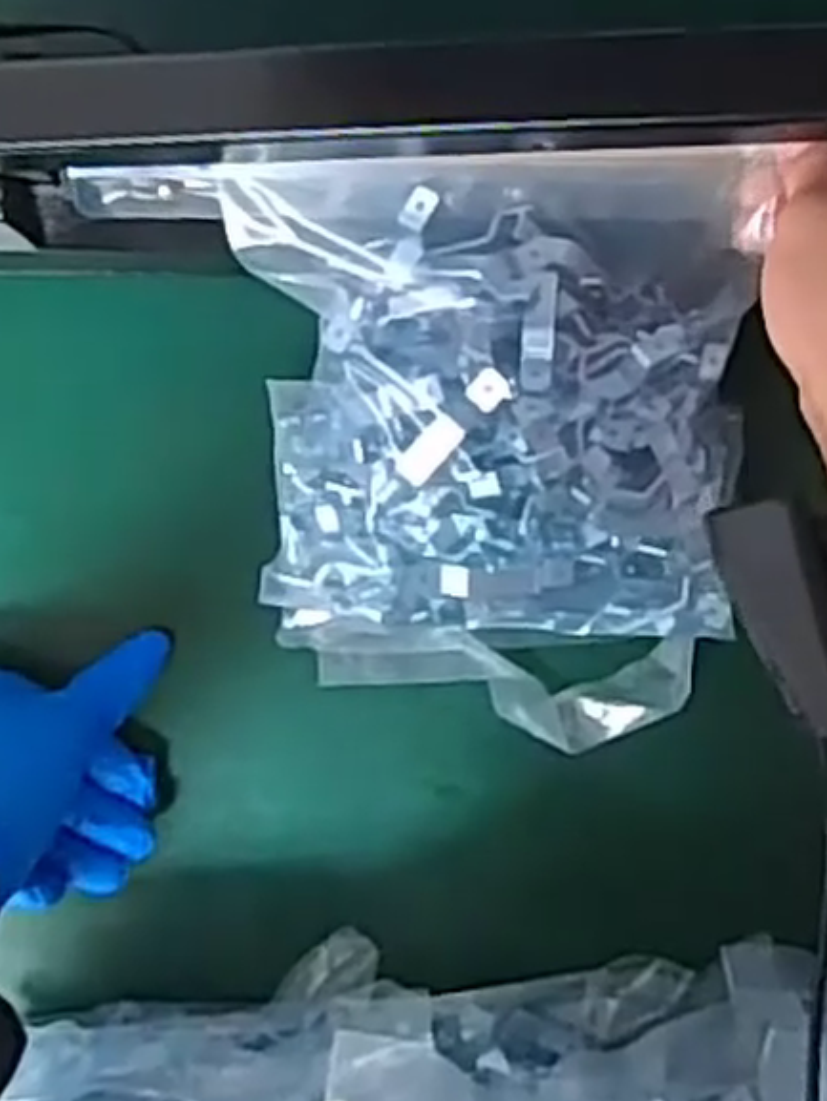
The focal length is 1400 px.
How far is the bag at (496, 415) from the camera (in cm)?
51.3
